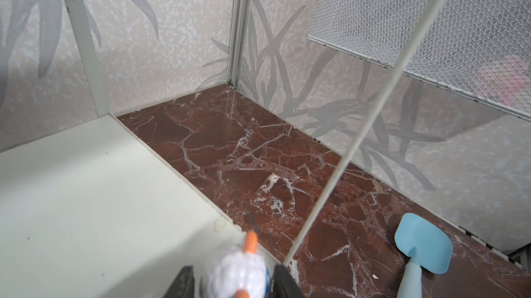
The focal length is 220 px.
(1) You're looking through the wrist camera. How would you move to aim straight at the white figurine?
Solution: Right by 0.001 m; up by 0.014 m
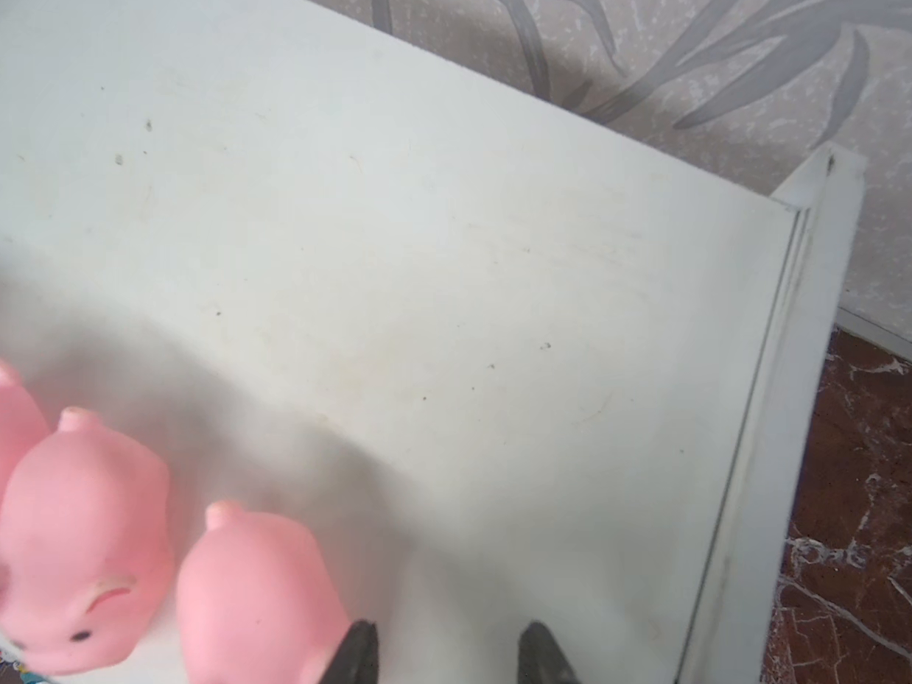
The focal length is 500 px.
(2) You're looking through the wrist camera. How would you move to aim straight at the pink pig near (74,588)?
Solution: Left by 0.069 m; up by 0.009 m
